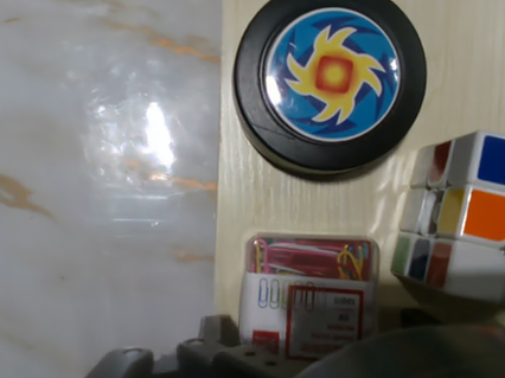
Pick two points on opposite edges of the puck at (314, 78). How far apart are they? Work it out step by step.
Actual size ≈ 7.2 cm
Edge pixels: (234, 78), (426, 78)
Size in the image = 426 − 234 = 192 px
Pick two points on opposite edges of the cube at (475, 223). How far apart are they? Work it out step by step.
Actual size ≈ 1.8 cm
Edge pixels: (472, 242), (483, 189)
Size in the image = √((483 − 472)² + (242 − 189)²) = 54 px
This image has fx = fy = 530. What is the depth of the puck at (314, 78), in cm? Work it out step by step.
Distance from the camera = focal length × actual size / size in the image = 530 × 7.2 / 192 = 19.9 cm
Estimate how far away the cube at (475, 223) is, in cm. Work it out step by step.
Distance from the camera = focal length × actual size / size in the image = 530 × 1.8 / 54 = 17.7 cm
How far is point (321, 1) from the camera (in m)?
0.203
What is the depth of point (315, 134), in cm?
20.1
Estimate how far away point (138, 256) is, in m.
0.361
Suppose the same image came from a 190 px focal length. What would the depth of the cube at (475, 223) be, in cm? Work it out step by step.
Distance from the camera = focal length × actual size / size in the image = 190 × 1.8 / 54 = 6.3 cm
